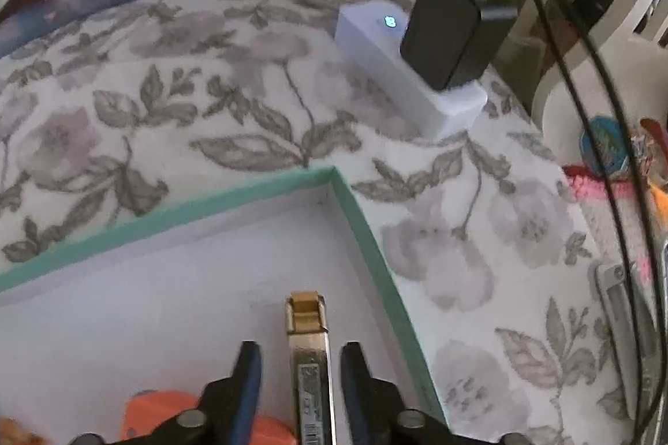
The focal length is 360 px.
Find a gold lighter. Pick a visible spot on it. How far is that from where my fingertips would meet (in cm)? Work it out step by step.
Where the fingertips would meet: pixel (299, 356), depth ≈ 12.9 cm
Gold lighter: pixel (312, 395), depth ≈ 12.7 cm
Ahead = object depth - fingertip depth = 12.7 - 12.9 = -0.2 cm
Right of the fingertips ≈ 0.5 cm
Down from the fingertips ≈ 1.5 cm
Total distance = √(ahead² + right² + down²) = √((-0.2)² + 0.5² + 1.5²) = 1.6 cm
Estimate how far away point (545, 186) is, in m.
0.20
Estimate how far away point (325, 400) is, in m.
0.13
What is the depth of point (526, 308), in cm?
16.7
